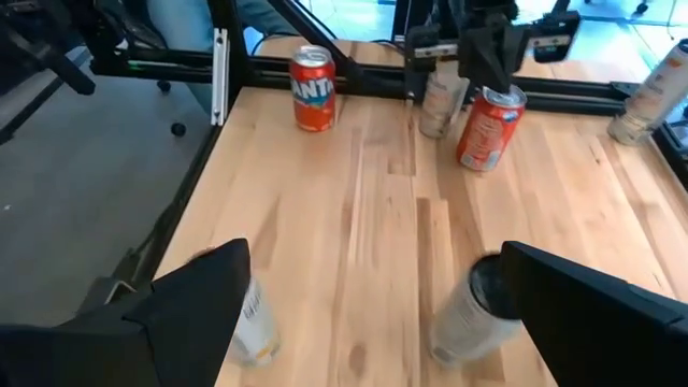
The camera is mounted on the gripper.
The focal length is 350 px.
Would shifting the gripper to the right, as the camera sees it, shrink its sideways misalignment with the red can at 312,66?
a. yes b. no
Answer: b.
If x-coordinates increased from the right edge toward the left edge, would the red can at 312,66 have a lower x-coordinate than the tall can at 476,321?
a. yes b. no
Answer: b.
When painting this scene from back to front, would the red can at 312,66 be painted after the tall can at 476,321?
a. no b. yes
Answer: a.
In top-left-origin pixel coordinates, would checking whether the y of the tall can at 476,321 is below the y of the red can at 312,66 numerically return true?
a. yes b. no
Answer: b.
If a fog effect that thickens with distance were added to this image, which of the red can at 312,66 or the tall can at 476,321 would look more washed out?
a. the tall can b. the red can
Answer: b.
